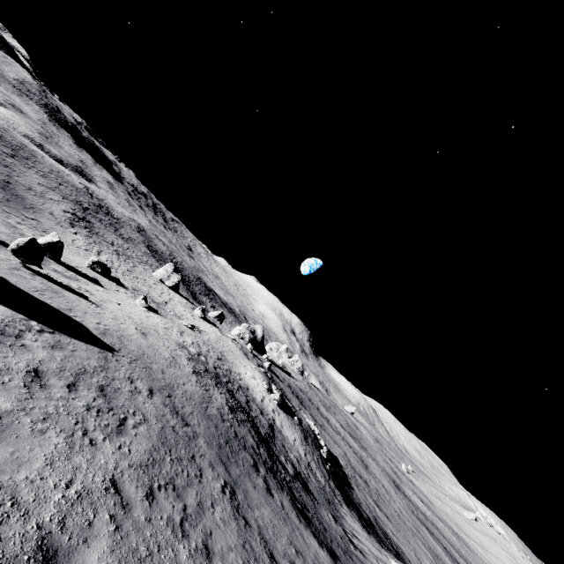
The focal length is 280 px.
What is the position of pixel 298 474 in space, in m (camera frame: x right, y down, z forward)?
(1.16, 13.67, 20.02)

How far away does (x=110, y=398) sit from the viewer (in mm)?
9750

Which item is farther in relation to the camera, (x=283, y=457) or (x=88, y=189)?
(x=88, y=189)

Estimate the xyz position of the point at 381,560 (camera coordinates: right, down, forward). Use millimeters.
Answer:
(5883, 16499, 16734)

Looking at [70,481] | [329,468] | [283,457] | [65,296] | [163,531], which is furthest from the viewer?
[329,468]

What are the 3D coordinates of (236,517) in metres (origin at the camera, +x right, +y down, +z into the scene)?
(-1.50, 7.81, 9.34)

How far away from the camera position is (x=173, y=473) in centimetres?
876

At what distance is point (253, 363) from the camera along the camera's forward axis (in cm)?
4597

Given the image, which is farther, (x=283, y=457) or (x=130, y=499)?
(x=283, y=457)

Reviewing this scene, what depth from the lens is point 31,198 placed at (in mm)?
42500

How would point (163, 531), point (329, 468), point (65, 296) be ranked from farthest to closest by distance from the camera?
point (329, 468) → point (65, 296) → point (163, 531)

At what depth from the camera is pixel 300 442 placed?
2950cm

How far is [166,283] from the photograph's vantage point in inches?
2434

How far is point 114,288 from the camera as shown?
3191 cm

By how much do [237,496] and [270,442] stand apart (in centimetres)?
1115

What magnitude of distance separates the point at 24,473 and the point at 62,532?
138 cm

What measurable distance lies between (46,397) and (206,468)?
600 cm

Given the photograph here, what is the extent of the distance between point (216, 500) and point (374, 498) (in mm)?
47961

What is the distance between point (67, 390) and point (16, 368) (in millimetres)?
1425

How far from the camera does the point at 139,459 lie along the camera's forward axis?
810 cm

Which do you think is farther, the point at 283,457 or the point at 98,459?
the point at 283,457

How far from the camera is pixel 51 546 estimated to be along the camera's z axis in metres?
4.68

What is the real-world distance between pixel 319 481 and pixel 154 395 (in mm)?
20233
